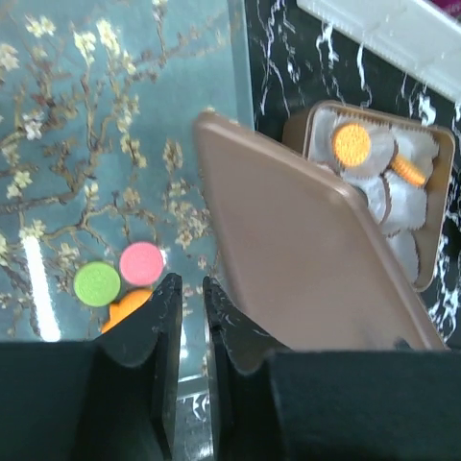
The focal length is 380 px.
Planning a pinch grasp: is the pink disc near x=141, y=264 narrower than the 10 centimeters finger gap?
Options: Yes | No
Yes
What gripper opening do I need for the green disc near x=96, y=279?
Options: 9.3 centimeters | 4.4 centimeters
4.4 centimeters
